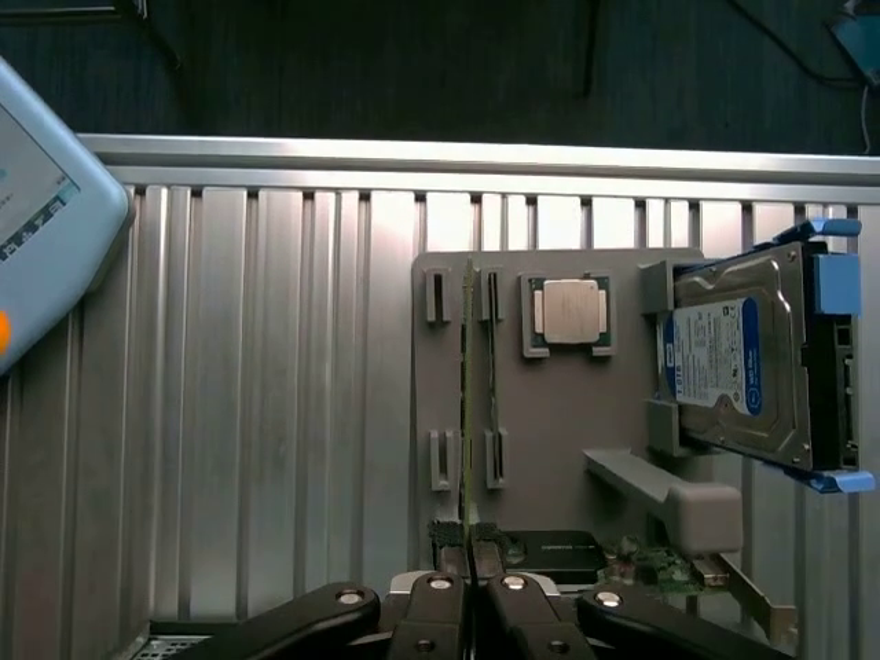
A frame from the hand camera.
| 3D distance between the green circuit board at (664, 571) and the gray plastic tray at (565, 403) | 11.8 cm |
